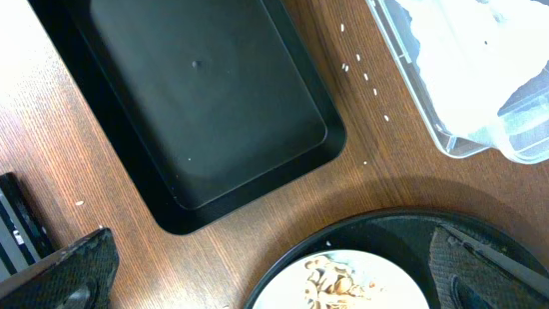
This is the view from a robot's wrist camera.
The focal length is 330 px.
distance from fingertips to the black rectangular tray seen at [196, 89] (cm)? 24.4 centimetres.
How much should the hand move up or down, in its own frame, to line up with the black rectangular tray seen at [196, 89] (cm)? Down: 3.1 centimetres.
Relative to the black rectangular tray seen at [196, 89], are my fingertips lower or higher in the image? Lower.
